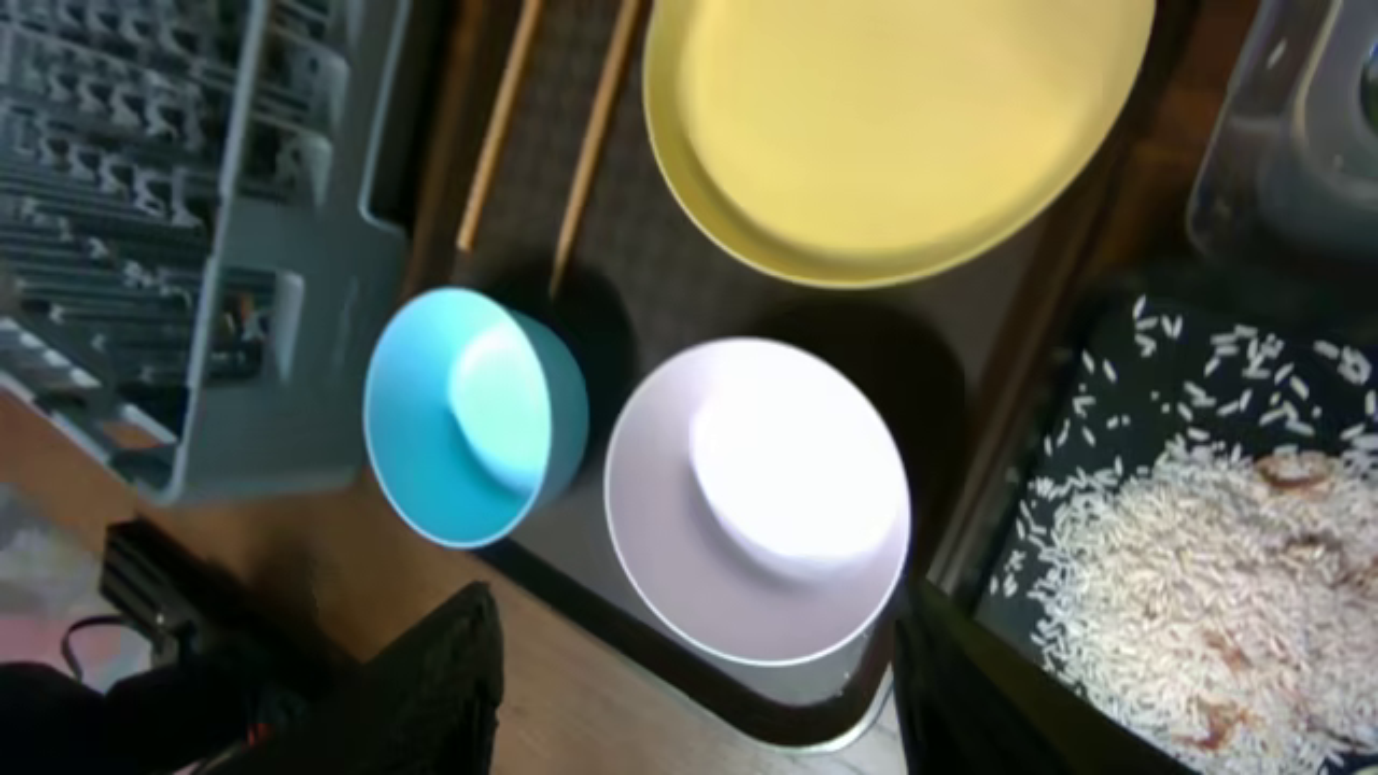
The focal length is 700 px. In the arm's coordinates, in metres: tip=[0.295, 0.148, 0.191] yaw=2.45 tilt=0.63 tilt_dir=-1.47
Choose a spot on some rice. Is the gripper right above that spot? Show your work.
Rice: at (1208, 584)
Where the gripper would land: (908, 486)
Gap right in the picture ≈ 0.090 m
Gap up in the picture ≈ -0.028 m
Picture right, in the arm's axes = (cos(yaw), sin(yaw)) = (cos(2.45), sin(2.45)) = (-0.770, 0.638)
Picture up, in the arm's axes = (-sin(yaw), cos(yaw)) = (-0.638, -0.770)
Move = gap right × picture right + gap up × picture up = 0.090 × (-0.770, 0.638) + (-0.028) × (-0.638, -0.770) = (-0.051, 0.079) m
Target = tip + move = (0.295, 0.148) + (-0.051, 0.079) = (0.244, 0.227) m
Length of the move = √((-0.051)² + 0.079²) = 0.094 m
Lined up (within 0.02 m)? 0.094 ≥ 0.02, so no
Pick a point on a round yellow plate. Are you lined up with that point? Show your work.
Round yellow plate: at (877, 128)
Where the gripper would land: (908, 486)
Gap right in the picture ≈ -0.018 m
Gap up in the picture ≈ 0.137 m
Picture right, in the arm's axes = (cos(yaw), sin(yaw)) = (cos(2.45), sin(2.45)) = (-0.770, 0.638)
Picture up, in the arm's axes = (-sin(yaw), cos(yaw)) = (-0.638, -0.770)
Move = gap right × picture right + gap up × picture up = -0.018 × (-0.770, 0.638) + 0.137 × (-0.638, -0.770) = (-0.074, -0.117) m
Target = tip + move = (0.295, 0.148) + (-0.074, -0.117) = (0.221, 0.031) m
Length of the move = √((-0.074)² + (-0.117)²) = 0.138 m
Lined up (within 0.02 m)? 0.138 ≥ 0.02, so no
